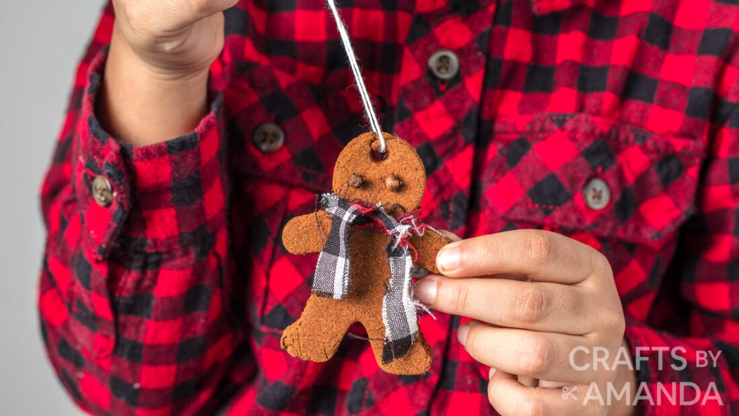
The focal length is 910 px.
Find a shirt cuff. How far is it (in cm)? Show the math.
Position in the image: (147, 182)
Opposite edges: (78, 149), (224, 217)
Size in pixels = √((224 - 78)² + (217 - 149)²) = 161 px
Physical size ≈ 6.8 cm
Distance = focal length × physical size / size in pixels = 910 × 6.8 / 161 = 38.4 cm
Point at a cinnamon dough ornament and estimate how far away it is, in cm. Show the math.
Position in the image: (366, 259)
Opposite edges: (375, 134), (381, 367)
Size in pixels = √((381 - 375)² + (367 - 134)²) = 233 px
Physical size ≈ 8.2 cm
Distance = focal length × physical size / size in pixels = 910 × 8.2 / 233 = 32.0 cm
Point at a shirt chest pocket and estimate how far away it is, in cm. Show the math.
Position in the image: (590, 178)
Opposite edges: (488, 169), (694, 187)
Size in pixels = √((694 - 488)² + (187 - 169)²) = 207 px
Physical size ≈ 9.4 cm
Distance = focal length × physical size / size in pixels = 910 × 9.4 / 207 = 41.3 cm
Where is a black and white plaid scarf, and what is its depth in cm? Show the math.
Position in the image: (396, 258)
Opposite edges: (334, 194), (407, 351)
Size in pixels = √((407 - 334)² + (351 - 194)²) = 173 px
Physical size ≈ 6.0 cm
Distance = focal length × physical size / size in pixels = 910 × 6.0 / 173 = 31.6 cm
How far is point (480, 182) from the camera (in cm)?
42.3
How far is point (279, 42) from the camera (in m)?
0.423
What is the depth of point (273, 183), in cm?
42.2
